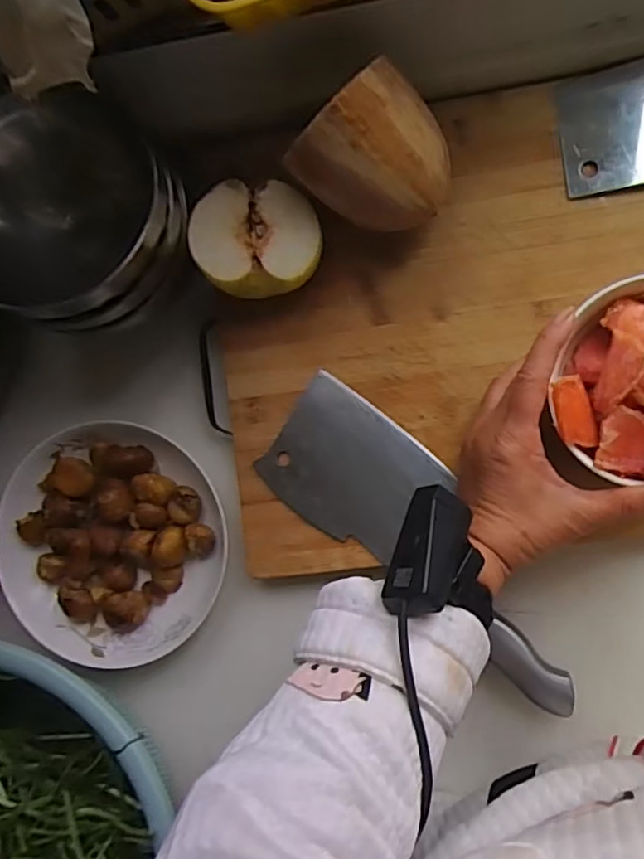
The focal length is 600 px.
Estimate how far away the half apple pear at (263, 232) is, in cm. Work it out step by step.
Opposite edges: (186, 237), (322, 237)
True span ≈ 9.3 cm
Span in the image = 322 − 186 = 136 px
Depth = focal length × true span / span in the image = 600 × 9.3 / 136 = 41.0 cm
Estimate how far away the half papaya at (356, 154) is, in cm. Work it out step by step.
Opposite edges: (326, 103), (437, 214)
True span ≈ 9.9 cm
Span in the image = √((437 − 326)² + (214 − 103)²) = 157 px
Depth = focal length × true span / span in the image = 600 × 9.9 / 157 = 37.8 cm
